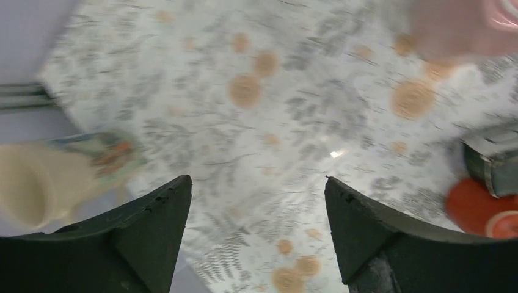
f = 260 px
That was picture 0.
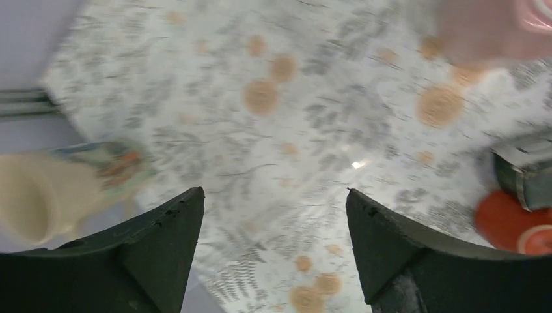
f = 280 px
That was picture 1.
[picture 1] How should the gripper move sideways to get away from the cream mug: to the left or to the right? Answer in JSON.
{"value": "right"}
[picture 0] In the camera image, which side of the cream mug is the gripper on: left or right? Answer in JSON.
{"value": "right"}
